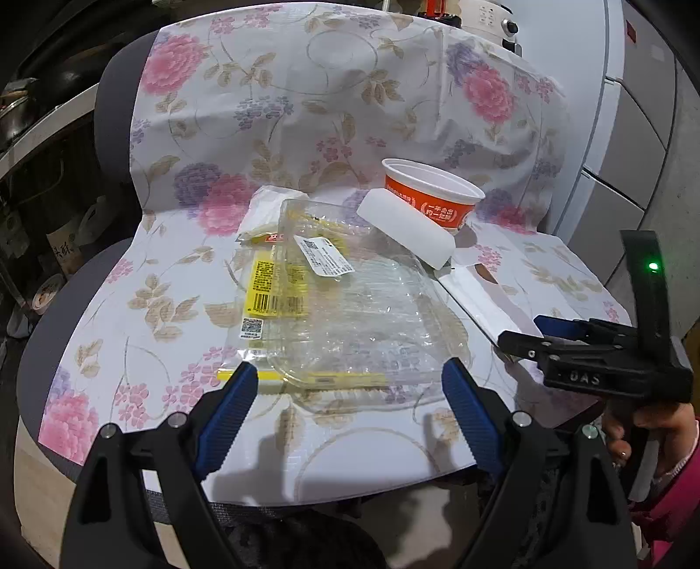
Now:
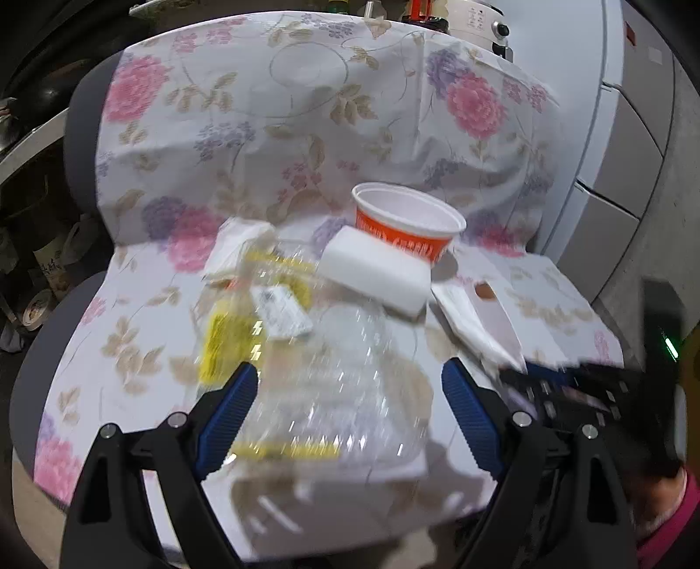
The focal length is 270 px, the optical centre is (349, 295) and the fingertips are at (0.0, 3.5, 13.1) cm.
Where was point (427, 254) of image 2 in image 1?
[451, 220]
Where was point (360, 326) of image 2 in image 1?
[397, 273]
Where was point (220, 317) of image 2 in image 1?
[263, 263]
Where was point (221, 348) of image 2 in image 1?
[265, 288]
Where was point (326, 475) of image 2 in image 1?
[375, 400]
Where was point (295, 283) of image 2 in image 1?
[333, 238]
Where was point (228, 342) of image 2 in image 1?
[273, 283]
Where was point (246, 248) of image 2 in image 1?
[286, 205]
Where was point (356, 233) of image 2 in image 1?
[389, 192]
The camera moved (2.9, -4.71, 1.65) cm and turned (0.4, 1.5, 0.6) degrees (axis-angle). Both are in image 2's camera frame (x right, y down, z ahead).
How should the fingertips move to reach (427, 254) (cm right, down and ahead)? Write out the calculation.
In image 1: (451, 220)
Lens distortion: too large to triangulate
Estimated depth ~ 29.2 cm
Right of the camera ~ 8.8 cm
Down from the camera ~ -4.5 cm
Offset = (right, down, depth) - fingertips = (8.8, -4.5, 29.2) - (0.0, 3.5, 13.1) = (8.8, -8.0, 16.1) cm
Would closing now pinch that exact spot? no
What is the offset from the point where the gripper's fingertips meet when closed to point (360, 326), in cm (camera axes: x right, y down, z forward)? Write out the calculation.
In image 1: (397, 273)
Lens distortion: small
Corrected for the turn = (397, 273) rotated by (-0.4, -1.5, -0.6) degrees = (389, 275)
Disparity in y = 275 - 326 = -51 px
Pixels from centre = 275 - 295 = -20 px
Depth = (focal length * move down - pixels from centre * move ahead) / disparity = (270 * (-4.71) - (-20) * 1.65) / (-51) = (-1271.7 - (-33)) / (-51) = -1238.7 / (-51) = 24.3 cm
Right of the camera = (x - centre x) * depth / focal length = (360 - 349) * 24.3 / 270 = 1.0 cm
Down from the camera = (y - centre y) * depth / focal length = (326 - 295) * 24.3 / 270 = 2.8 cm
Offset = (right, down, depth) - fingertips = (1.0, 2.8, 24.3) - (0.0, 3.5, 13.1) = (1.0, -0.7, 11.2) cm
Would closing now pinch that exact spot? no
